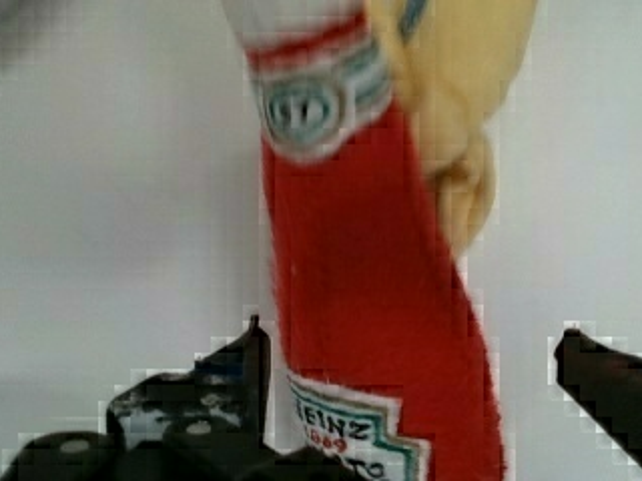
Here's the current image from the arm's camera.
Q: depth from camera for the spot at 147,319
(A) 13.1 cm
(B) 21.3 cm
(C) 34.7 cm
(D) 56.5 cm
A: B
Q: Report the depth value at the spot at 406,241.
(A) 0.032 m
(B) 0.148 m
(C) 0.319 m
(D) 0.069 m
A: B
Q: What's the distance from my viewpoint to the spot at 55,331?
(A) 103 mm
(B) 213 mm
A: B
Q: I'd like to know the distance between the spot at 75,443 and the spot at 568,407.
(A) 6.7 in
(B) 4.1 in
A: A
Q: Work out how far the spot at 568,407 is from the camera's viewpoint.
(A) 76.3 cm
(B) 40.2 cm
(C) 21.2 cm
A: C
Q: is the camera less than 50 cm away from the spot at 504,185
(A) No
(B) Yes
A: B
